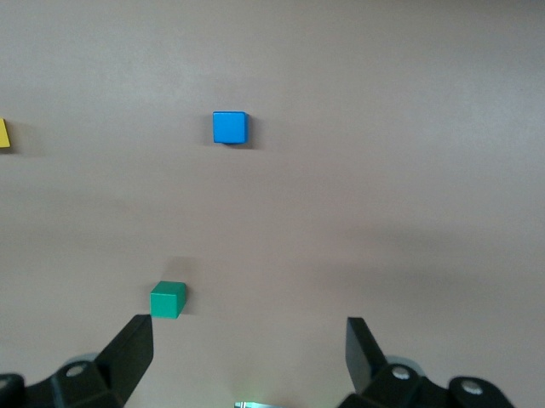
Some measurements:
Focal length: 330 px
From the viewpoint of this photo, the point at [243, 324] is 64.6 cm away.
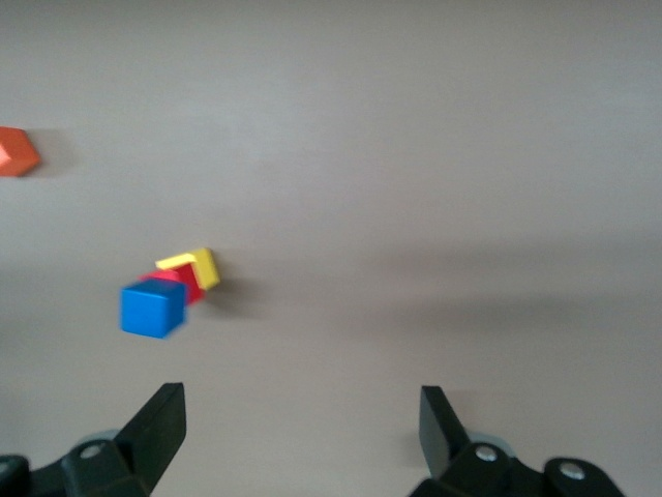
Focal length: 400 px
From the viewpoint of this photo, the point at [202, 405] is 59.8 cm away.
